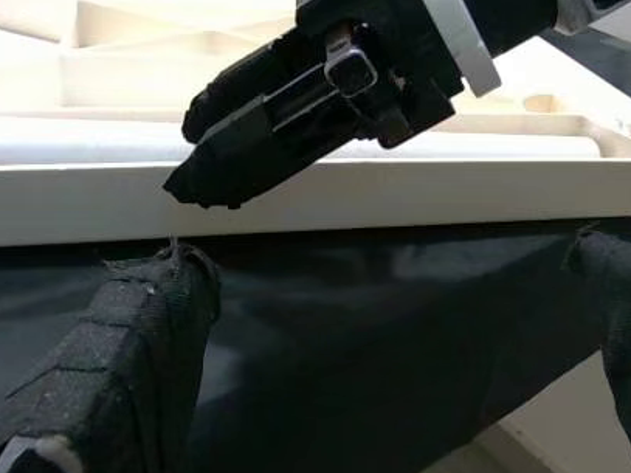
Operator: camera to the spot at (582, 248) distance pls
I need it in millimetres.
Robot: approx. 103 millimetres
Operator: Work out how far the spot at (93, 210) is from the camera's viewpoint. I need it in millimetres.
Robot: approx. 233 millimetres
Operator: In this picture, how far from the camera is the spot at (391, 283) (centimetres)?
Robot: approx. 25.6 centimetres
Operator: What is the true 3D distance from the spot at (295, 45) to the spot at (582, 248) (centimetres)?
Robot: approx. 13.7 centimetres
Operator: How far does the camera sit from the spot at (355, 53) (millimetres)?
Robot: approx. 173 millimetres
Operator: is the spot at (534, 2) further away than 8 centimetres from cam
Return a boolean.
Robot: true
